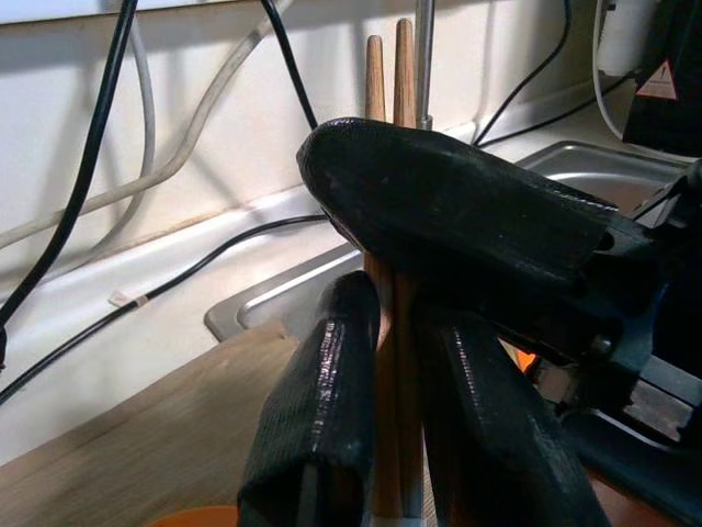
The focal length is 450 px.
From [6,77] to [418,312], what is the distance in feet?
1.023

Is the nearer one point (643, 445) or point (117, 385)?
point (643, 445)

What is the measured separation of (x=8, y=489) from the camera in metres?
0.230

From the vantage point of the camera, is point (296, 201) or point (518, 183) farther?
point (296, 201)

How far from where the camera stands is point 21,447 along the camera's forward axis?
257 mm

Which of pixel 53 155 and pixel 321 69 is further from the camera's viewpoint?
pixel 321 69

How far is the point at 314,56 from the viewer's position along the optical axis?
40.1cm

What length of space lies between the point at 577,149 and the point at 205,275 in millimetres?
489

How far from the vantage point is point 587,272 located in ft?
0.271

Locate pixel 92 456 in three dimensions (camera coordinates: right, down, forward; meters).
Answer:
(-0.146, 0.105, 0.244)

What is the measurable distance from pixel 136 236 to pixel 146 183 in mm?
103

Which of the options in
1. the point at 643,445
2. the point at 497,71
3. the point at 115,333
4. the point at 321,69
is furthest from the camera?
the point at 497,71

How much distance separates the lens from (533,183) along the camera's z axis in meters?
0.088

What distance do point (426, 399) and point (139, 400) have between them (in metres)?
0.244

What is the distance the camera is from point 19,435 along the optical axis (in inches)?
10.39

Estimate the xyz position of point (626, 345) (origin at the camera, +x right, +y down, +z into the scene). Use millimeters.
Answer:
(49, 14, 80)

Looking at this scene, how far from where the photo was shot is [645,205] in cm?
9.2

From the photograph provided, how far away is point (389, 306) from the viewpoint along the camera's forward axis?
10.2cm

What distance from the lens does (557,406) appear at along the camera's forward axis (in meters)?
0.086

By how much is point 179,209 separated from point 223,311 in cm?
10.3

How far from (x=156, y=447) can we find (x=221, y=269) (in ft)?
0.577

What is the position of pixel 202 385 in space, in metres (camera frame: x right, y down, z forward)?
(-0.097, 0.075, 0.279)

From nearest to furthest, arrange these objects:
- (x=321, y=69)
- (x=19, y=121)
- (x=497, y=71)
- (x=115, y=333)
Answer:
(x=19, y=121)
(x=115, y=333)
(x=321, y=69)
(x=497, y=71)
